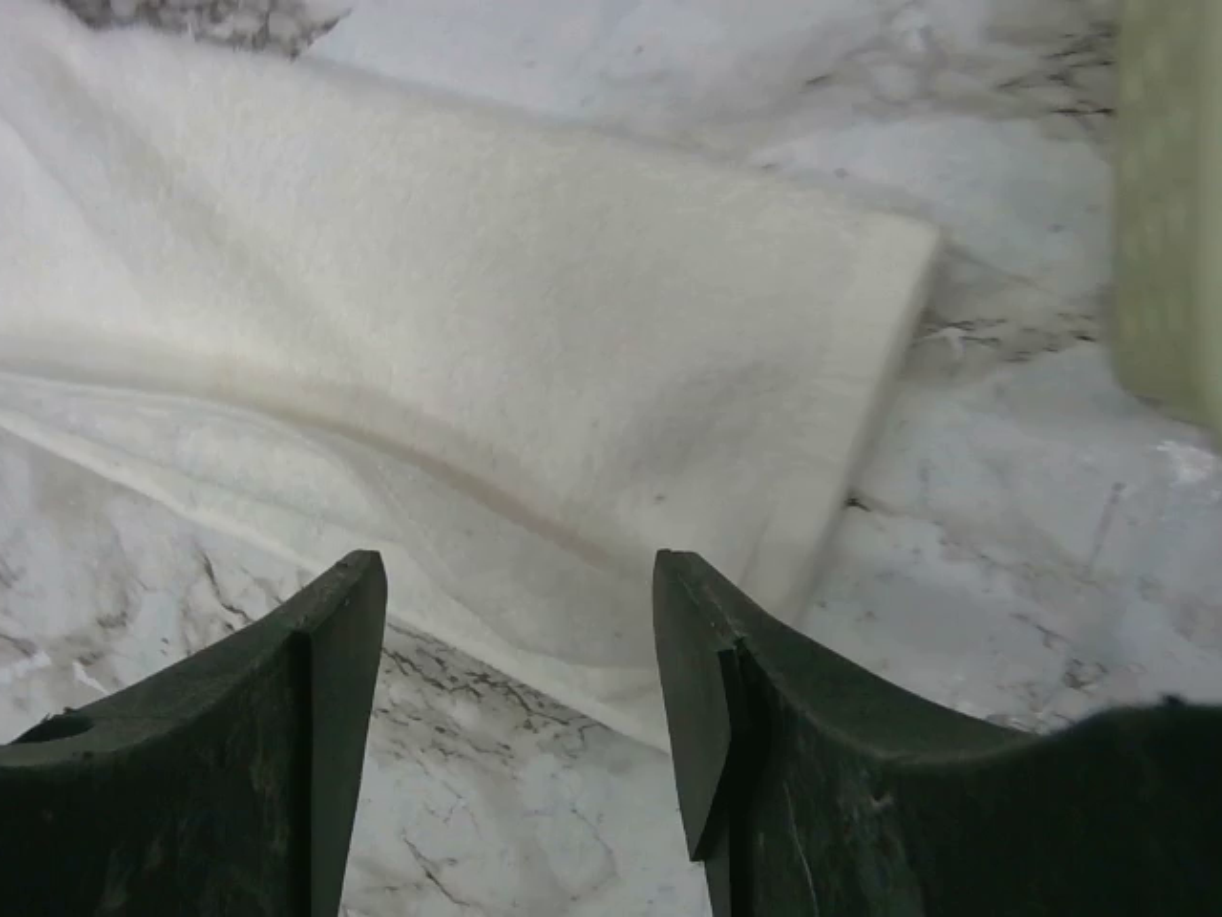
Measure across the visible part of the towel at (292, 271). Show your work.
Actual size ≈ 14.8 cm
Edge pixels: (209, 524), (358, 75)
Size in pixels = √((358 - 209)² + (524 - 75)²) = 473 px
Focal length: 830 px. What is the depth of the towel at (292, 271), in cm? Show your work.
Depth = focal length · actual size / size in pixels = 830 · 14.8 / 473 = 26.0 cm
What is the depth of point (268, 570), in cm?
26.7
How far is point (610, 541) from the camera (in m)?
0.226
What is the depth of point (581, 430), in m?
0.225
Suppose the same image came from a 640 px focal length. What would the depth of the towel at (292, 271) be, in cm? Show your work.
Depth = focal length · actual size / size in pixels = 640 · 14.8 / 473 = 20.0 cm
